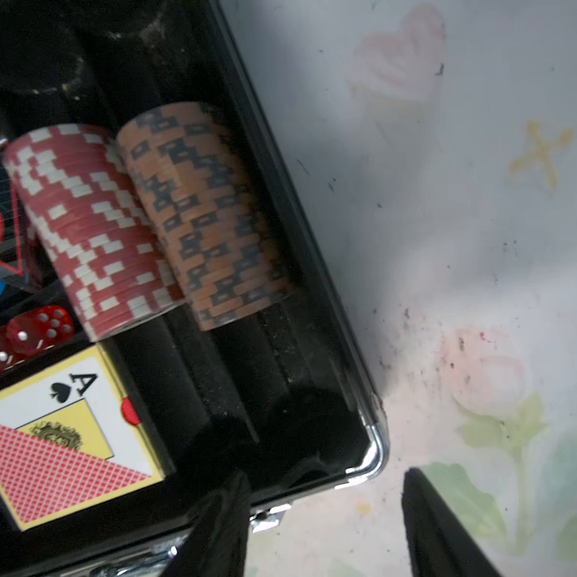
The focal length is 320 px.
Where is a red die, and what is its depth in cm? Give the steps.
Pixel: (39, 329)
Endpoints: (31, 310), (49, 347)
Span in pixels = sqrt((49 - 31)^2 + (347 - 310)^2) = 41 px
Actual span ≈ 1.9 cm
Depth = focal length * actual span / span in pixels = 320 * 1.9 / 41 = 14.8 cm
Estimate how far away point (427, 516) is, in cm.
7.3
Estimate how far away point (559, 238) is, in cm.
13.8
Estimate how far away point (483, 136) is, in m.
0.136
